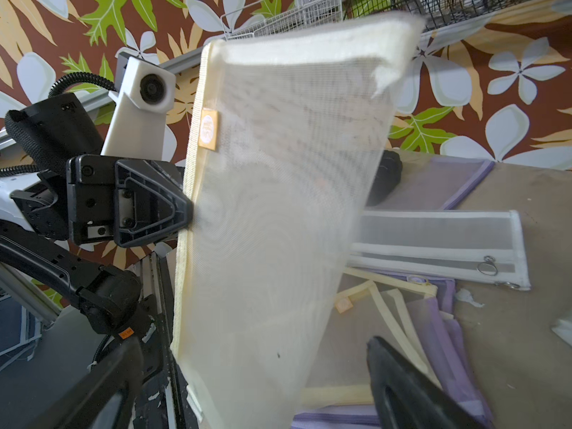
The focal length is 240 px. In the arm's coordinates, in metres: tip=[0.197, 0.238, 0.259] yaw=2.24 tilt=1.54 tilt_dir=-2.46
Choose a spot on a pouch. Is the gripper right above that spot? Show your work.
Pouch: at (282, 207)
Spot straight below the gripper: (293, 422)
Gap right in the image ≈ 0.026 m, ignoring height (the point only appears left of the landing spot because of the viewpoint)
Gap up in the image ≈ 0.043 m
Image right, in the arm's axes = (cos(yaw), sin(yaw)) = (cos(2.24), sin(2.24)) = (-0.620, 0.784)
Image up, in the arm's axes = (-sin(yaw), cos(yaw)) = (-0.784, -0.620)
Move = gap right · image right + gap up · image up = 0.026 · (-0.620, 0.784) + 0.043 · (-0.784, -0.620) = (-0.050, -0.006) m
Goal = tip + move = (0.197, 0.238) + (-0.050, -0.006) = (0.147, 0.232) m
Distance to move = √((-0.050)² + (-0.006)²) = 0.050 m
Lined up (within 0.02 m)? 0.050 ≥ 0.02, so no
